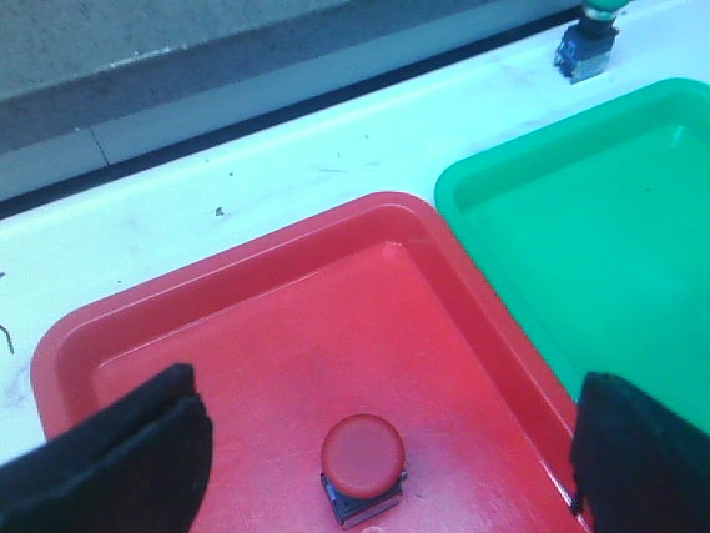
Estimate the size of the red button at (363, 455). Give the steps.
True size ≈ 3.6 cm
Opposite edges: (363, 415), (363, 498)
Size in the image = 498 - 415 = 83 px
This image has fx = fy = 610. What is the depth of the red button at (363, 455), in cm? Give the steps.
Distance from the camera = focal length × true size / size in the image = 610 × 3.6 / 83 = 26.5 cm
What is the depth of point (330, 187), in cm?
45.6
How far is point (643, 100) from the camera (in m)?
0.489
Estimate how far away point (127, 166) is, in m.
0.461
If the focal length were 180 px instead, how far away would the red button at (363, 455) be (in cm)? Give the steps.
Distance from the camera = focal length × true size / size in the image = 180 × 3.6 / 83 = 7.8 cm
